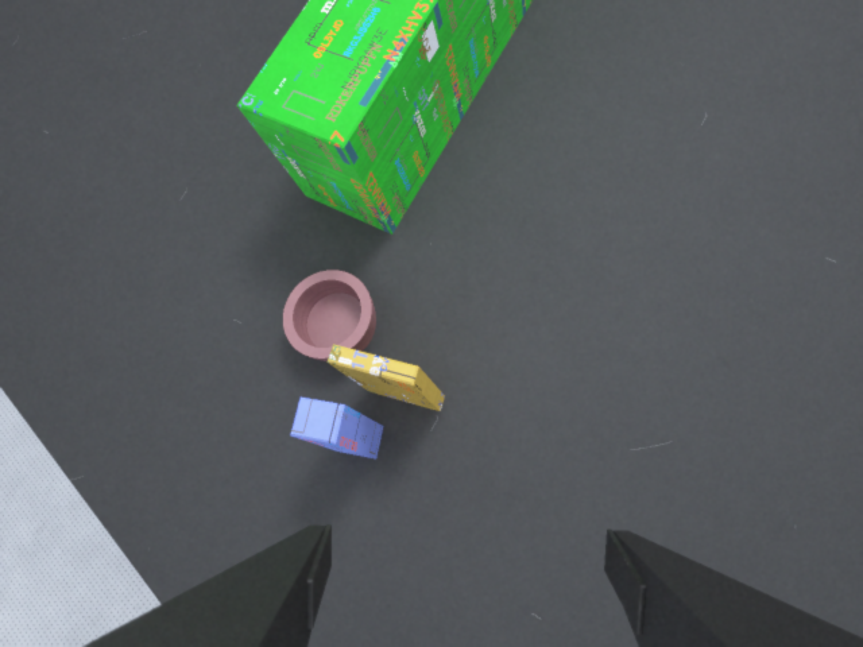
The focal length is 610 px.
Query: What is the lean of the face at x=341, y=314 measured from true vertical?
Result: approx. 90 deg
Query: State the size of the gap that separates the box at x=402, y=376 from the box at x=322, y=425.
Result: approx. 14 mm
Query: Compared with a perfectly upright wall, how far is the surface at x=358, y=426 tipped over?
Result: approx. 0 deg
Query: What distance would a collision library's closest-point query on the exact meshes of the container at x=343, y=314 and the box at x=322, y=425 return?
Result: approx. 26 mm
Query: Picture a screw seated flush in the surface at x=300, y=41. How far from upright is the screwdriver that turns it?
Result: approx. 0 deg
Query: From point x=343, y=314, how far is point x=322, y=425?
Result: approx. 82 mm
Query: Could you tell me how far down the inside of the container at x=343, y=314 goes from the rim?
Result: approx. 13 mm
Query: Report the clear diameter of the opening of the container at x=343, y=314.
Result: approx. 34 mm
